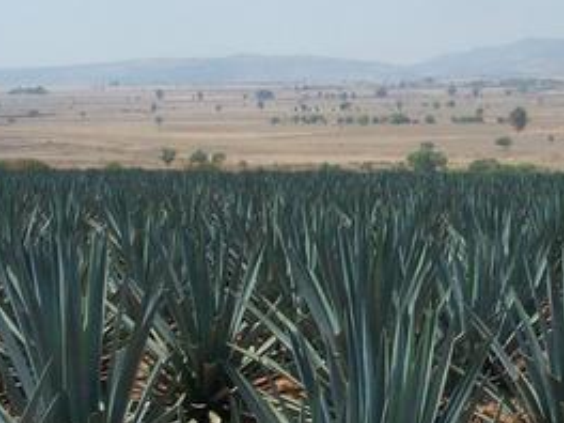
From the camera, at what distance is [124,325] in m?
5.50

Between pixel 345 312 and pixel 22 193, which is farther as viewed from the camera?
pixel 22 193

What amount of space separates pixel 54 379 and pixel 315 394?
184 centimetres

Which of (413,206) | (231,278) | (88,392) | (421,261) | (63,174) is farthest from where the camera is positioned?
(63,174)

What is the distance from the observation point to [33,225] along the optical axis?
7.98 metres

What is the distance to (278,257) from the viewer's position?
6375 millimetres

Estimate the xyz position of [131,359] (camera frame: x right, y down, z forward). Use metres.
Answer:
(-0.49, 0.49, 3.87)

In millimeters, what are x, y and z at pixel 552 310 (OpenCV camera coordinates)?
(1054, 385, 4480)

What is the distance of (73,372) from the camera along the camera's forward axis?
3.86 meters

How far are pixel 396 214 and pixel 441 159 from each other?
5218 cm

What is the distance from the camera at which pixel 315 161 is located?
7309 cm

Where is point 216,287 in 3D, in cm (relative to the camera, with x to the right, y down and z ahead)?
(-30, 35, 549)

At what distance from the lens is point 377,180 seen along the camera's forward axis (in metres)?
17.8

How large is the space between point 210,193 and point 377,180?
5375mm

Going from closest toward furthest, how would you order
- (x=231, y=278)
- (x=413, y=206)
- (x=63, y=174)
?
(x=231, y=278) → (x=413, y=206) → (x=63, y=174)

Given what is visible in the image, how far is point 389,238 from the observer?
5929 mm

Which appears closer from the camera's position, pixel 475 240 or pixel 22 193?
pixel 475 240

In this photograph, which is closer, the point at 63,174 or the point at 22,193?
the point at 22,193

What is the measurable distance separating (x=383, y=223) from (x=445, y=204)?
386 centimetres

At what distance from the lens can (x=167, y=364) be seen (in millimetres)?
5333

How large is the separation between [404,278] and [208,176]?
50.3 ft

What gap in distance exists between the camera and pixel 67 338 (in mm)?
3888

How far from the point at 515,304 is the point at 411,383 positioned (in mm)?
1712
